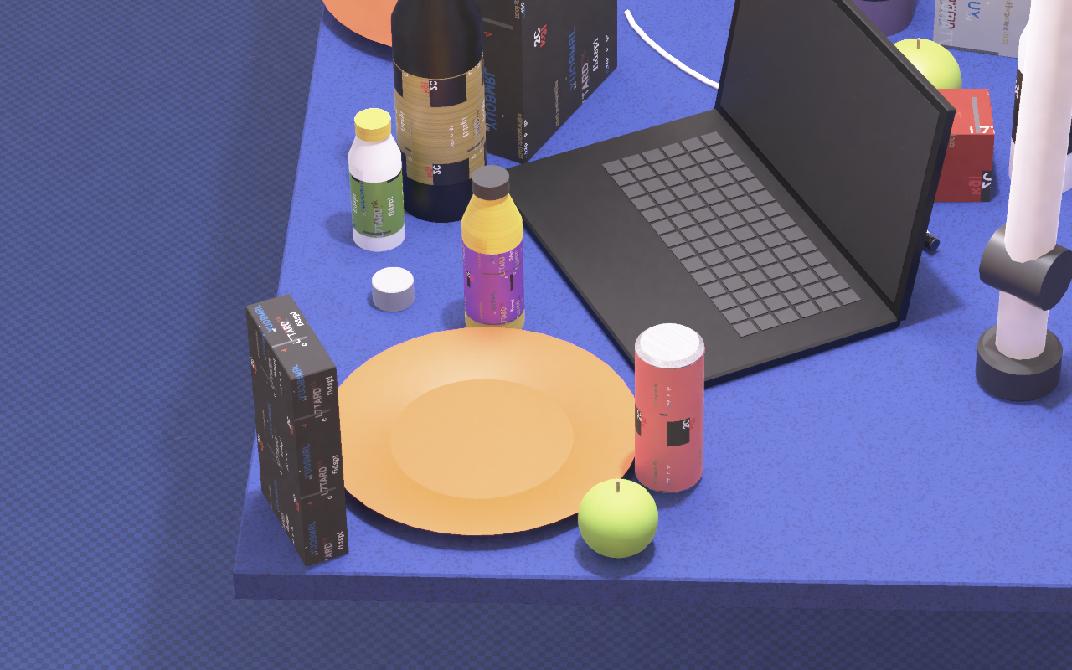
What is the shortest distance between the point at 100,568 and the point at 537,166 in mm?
1039

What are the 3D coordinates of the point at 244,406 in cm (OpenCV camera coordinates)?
(-33.8, 8.3, 412.2)

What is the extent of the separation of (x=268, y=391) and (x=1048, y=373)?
632mm

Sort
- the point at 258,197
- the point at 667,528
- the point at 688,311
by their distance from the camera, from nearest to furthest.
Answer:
1. the point at 667,528
2. the point at 688,311
3. the point at 258,197

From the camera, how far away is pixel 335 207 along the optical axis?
3.063 metres

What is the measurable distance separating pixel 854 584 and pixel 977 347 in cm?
26.8

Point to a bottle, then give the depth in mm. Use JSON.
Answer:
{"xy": [492, 253], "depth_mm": 2863}

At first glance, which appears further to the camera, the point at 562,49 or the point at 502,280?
the point at 562,49

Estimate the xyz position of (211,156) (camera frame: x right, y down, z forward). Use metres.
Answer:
(-0.411, -0.226, 4.505)

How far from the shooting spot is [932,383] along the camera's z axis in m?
2.867

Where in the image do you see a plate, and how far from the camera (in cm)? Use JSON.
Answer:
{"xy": [483, 430], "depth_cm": 282.5}

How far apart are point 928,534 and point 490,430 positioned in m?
0.360

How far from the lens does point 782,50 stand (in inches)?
118.95

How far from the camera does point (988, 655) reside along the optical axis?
3783 millimetres

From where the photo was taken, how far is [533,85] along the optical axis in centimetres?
307.0

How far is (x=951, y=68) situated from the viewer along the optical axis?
10.177 ft

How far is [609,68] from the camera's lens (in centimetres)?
320.3

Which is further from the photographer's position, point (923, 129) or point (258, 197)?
point (258, 197)

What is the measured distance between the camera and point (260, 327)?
8.662 ft
